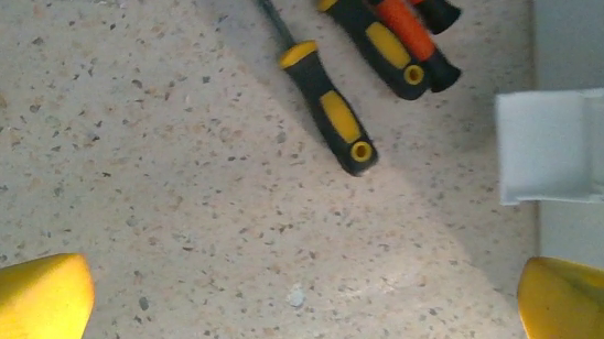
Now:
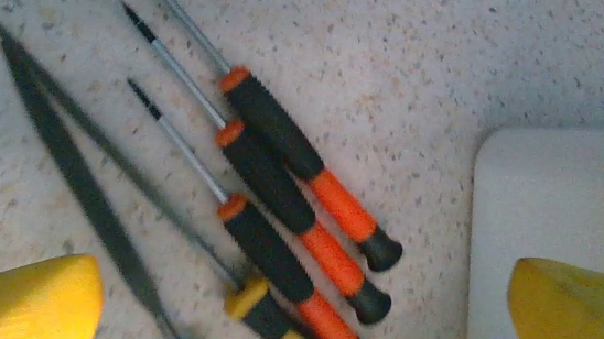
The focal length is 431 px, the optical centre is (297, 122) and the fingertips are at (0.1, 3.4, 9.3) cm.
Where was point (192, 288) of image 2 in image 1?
out of view
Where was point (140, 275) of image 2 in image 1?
out of view
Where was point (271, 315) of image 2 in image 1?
[356, 7]
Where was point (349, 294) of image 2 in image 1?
[422, 1]
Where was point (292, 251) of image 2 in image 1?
out of view
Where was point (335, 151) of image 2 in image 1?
out of view
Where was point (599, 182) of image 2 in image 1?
out of view
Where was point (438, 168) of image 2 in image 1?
out of view
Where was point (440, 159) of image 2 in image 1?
out of view
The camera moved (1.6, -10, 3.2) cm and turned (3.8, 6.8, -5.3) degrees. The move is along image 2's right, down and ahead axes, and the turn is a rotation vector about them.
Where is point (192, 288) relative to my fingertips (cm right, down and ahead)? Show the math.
Match in image 1: out of view, so can't triangulate
Depth by eye ≈ 14.7 cm
Right of the camera = (x - centre x) * depth / focal length = (192 - 297) * 14.7 / 431 = -3.6 cm
Down from the camera = (y - centre y) * depth / focal length = (288 - 122) * 14.7 / 431 = 5.7 cm
Offset = (right, down, depth) - fingertips = (-3.6, 5.7, 14.7) - (0.1, 3.4, 9.3) = (-3.7, 2.3, 5.4) cm
Between the fingers? no
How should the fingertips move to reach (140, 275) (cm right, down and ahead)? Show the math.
Match in image 1: out of view, so can't triangulate
Depth by eye ≈ 13.7 cm
Right of the camera = (x - centre x) * depth / focal length = (140 - 297) * 13.7 / 431 = -5.0 cm
Down from the camera = (y - centre y) * depth / focal length = (275 - 122) * 13.7 / 431 = 4.9 cm
Offset = (right, down, depth) - fingertips = (-5.0, 4.9, 13.7) - (0.1, 3.4, 9.3) = (-5.1, 1.5, 4.4) cm
Between the fingers? no
